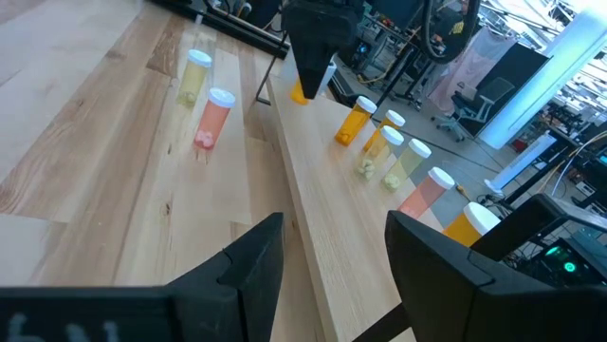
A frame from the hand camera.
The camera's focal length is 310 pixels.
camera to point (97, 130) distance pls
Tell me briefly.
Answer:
From where the picture was taken, point (97, 130) is about 276 mm away.
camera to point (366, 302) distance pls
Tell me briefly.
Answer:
From where the picture was taken, point (366, 302) is about 213 mm away.
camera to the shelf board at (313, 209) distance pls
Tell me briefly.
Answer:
From where the picture was taken, the shelf board at (313, 209) is about 265 mm away.
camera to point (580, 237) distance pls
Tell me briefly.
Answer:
From where the picture was taken, point (580, 237) is about 2118 mm away.
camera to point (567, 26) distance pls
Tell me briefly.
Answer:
From where the picture was taken, point (567, 26) is about 3453 mm away.
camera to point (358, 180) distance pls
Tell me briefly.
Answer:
From where the picture was taken, point (358, 180) is about 346 mm away.
